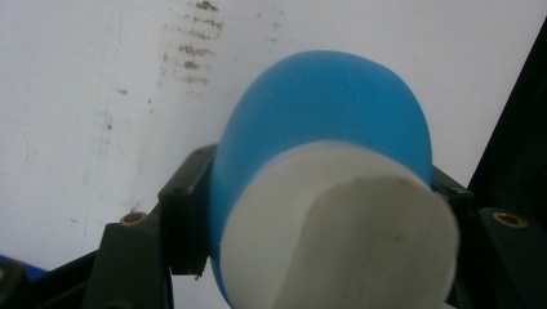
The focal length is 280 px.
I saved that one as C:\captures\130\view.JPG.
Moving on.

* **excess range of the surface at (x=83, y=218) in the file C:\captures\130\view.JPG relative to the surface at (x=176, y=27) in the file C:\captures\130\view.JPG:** 3.3 centimetres.
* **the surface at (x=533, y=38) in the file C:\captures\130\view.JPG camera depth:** 20.1 centimetres.
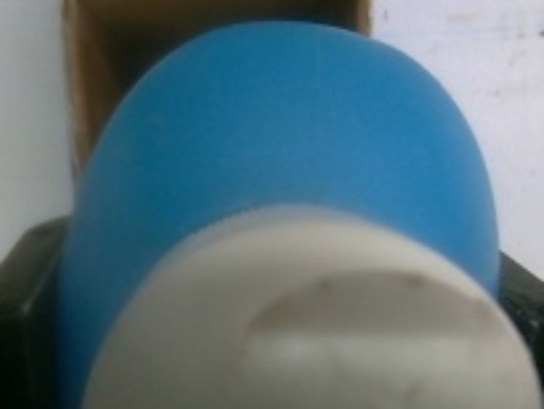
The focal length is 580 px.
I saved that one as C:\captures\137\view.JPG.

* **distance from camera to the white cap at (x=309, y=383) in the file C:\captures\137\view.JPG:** 5.8 centimetres.
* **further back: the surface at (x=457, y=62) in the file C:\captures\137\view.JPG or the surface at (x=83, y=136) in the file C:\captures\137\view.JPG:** The surface at (x=457, y=62) in the file C:\captures\137\view.JPG.
